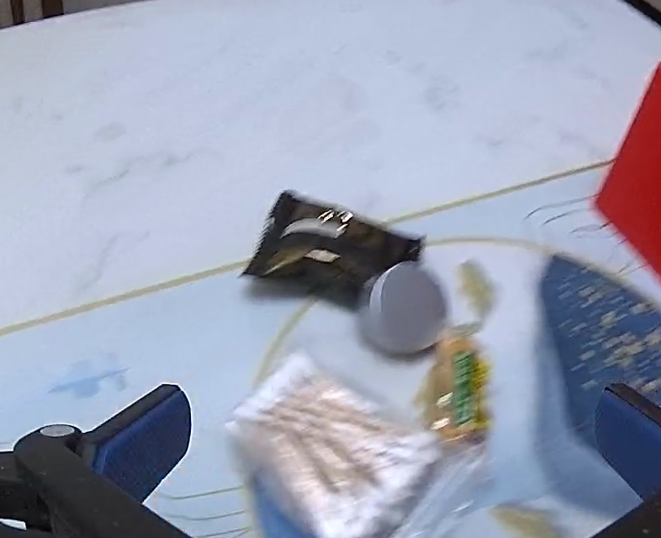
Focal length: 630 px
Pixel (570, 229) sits three hundred fifty-four millimetres from the camera.
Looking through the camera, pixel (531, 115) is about four hundred thirty millimetres away.
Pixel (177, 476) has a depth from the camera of two hundred forty-one millimetres.
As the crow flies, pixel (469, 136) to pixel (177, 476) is two hundred eighty-three millimetres.
